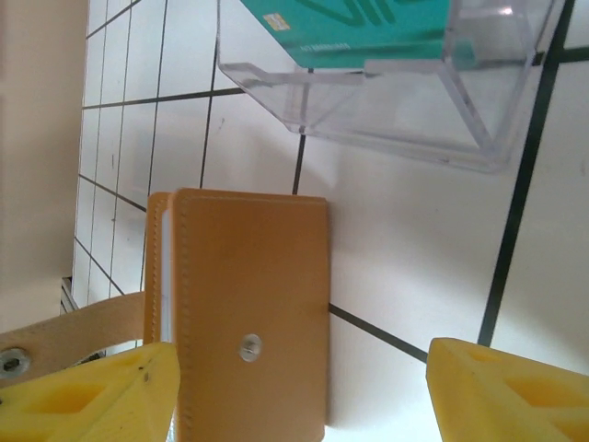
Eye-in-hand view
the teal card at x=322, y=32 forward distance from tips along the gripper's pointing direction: 8.3 cm
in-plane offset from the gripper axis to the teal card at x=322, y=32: 0.8 cm to the right / 7.6 cm up
